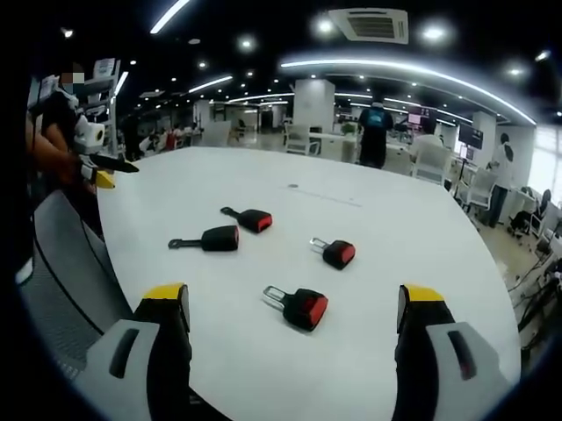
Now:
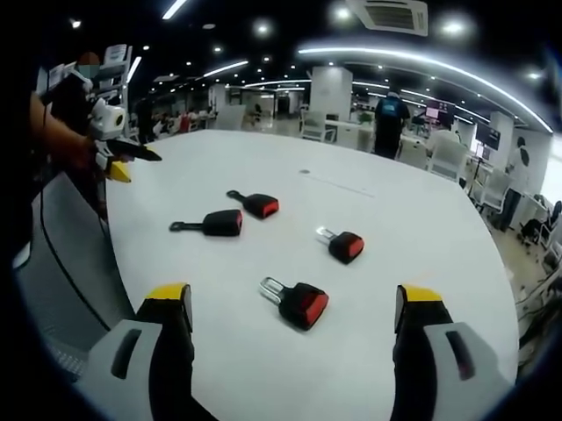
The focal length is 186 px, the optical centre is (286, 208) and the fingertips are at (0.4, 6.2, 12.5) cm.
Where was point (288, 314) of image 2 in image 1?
[292, 317]
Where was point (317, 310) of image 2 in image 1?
[318, 311]
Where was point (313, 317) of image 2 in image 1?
[315, 318]
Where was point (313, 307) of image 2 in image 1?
[315, 309]
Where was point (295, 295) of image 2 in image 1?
[297, 300]
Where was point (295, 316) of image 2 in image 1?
[299, 317]
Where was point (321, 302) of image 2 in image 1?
[322, 304]
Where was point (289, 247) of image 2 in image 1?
[285, 258]
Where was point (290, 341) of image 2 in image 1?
[293, 343]
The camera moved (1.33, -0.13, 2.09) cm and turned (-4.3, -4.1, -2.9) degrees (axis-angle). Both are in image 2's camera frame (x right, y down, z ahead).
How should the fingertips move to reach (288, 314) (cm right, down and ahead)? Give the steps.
In image 1: (292, 317)
Lens distortion: too large to triangulate
Depth by eye ≈ 19.1 cm
Right of the camera ≈ 0.3 cm
Down from the camera ≈ 12.3 cm
From the fingertips = (right, down, depth) − fingertips = (0.3, 12.3, 19.1) − (0.4, 6.2, 12.5) = (-0.1, 6.1, 6.6) cm
Would closing now pinch that exact spot? no
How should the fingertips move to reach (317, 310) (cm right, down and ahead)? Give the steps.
In image 1: (318, 311)
Lens distortion: too large to triangulate
Depth by eye ≈ 18.9 cm
Right of the camera ≈ 3.6 cm
Down from the camera ≈ 11.7 cm
From the fingertips = (right, down, depth) − fingertips = (3.6, 11.7, 18.9) − (0.4, 6.2, 12.5) = (3.2, 5.5, 6.4) cm
Would closing now pinch that exact spot? no
